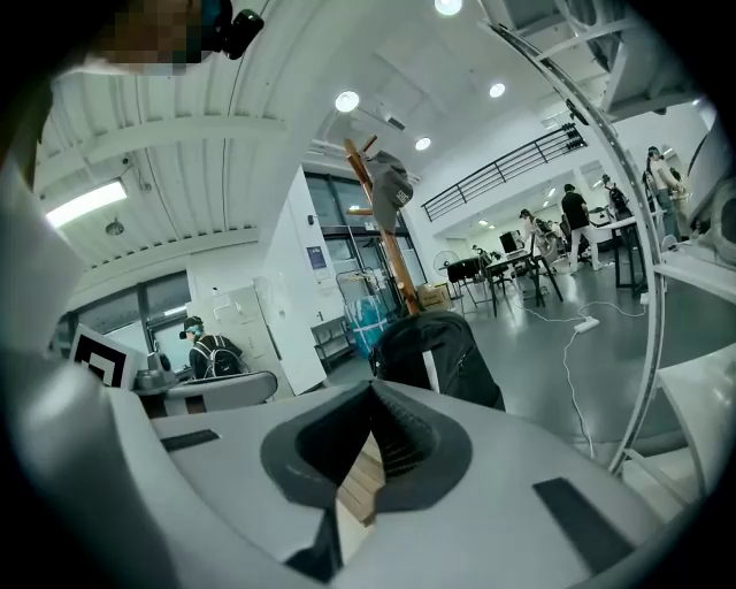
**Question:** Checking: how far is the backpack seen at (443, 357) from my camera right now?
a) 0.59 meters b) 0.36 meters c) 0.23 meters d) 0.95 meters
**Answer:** b)

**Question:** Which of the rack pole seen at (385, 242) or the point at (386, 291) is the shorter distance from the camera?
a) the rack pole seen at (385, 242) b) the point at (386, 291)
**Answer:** a)

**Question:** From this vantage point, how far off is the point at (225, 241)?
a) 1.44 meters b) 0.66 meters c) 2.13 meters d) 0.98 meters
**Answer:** c)

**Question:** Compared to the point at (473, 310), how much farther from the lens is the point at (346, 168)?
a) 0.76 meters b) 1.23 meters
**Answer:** b)

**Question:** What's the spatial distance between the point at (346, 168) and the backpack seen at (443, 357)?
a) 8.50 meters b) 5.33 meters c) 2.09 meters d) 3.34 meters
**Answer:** b)

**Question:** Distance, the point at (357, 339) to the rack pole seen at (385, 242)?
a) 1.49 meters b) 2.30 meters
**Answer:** b)

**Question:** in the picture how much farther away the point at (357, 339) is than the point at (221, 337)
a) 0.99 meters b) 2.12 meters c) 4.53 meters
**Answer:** a)

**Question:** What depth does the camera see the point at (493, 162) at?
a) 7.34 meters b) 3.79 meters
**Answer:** b)

